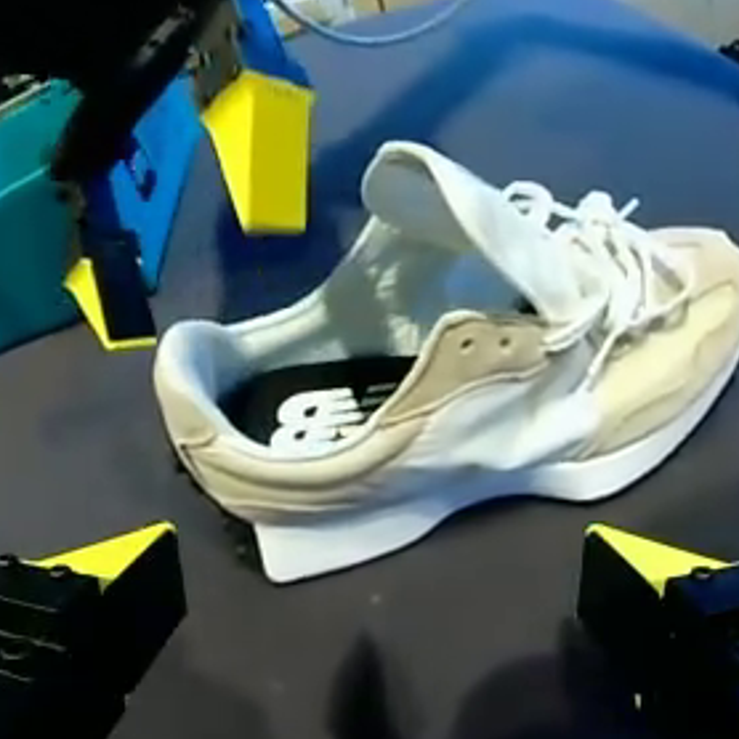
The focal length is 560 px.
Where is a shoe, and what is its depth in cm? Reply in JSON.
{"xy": [511, 341], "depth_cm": 18.5}
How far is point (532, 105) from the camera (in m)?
0.512
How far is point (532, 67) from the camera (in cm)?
57.6
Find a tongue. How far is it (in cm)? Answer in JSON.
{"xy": [482, 227], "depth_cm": 16.7}
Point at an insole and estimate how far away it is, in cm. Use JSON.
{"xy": [299, 408], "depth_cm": 24.3}
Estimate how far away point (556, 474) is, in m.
0.221
